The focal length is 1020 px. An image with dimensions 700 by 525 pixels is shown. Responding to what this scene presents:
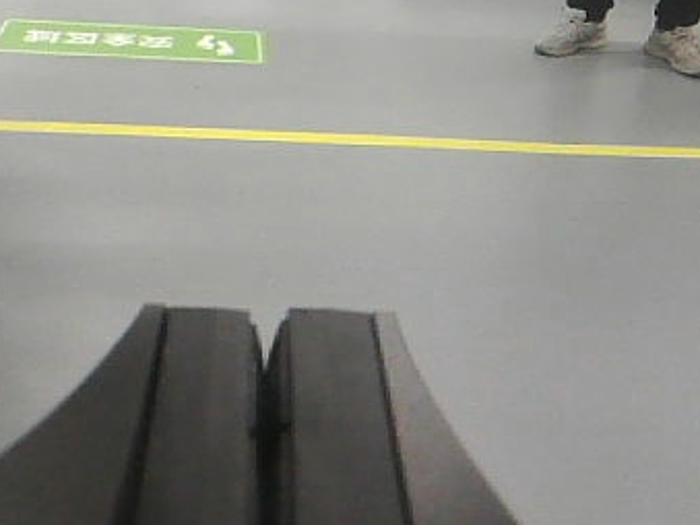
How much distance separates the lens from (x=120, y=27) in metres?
2.878

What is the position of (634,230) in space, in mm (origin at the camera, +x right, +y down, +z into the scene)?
(564, -68, 2113)

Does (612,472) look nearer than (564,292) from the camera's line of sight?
Yes

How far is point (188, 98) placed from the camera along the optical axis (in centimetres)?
247.5

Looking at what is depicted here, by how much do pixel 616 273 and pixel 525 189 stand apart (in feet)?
1.117

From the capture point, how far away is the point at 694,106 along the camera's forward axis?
2750 millimetres

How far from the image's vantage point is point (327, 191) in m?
2.123

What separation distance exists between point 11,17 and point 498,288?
1772 millimetres

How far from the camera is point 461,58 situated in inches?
114.21

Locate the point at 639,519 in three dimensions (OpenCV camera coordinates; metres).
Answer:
(0.370, 0.328, 1.419)

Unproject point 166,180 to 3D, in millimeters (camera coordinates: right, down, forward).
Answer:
(-379, -168, 2086)

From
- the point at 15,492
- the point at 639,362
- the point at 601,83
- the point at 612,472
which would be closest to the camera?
the point at 15,492

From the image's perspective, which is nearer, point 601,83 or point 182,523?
point 182,523

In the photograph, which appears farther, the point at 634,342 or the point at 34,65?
the point at 34,65

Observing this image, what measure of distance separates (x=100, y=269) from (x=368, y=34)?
5.016 ft

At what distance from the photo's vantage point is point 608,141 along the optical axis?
97.80 inches

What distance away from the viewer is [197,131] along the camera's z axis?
232.1cm

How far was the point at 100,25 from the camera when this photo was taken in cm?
288.0

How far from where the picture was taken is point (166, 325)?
107 millimetres

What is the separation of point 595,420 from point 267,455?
1551 mm

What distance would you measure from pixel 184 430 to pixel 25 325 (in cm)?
160.7

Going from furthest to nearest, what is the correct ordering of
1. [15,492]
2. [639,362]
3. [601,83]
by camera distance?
1. [601,83]
2. [639,362]
3. [15,492]

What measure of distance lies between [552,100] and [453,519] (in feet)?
8.811
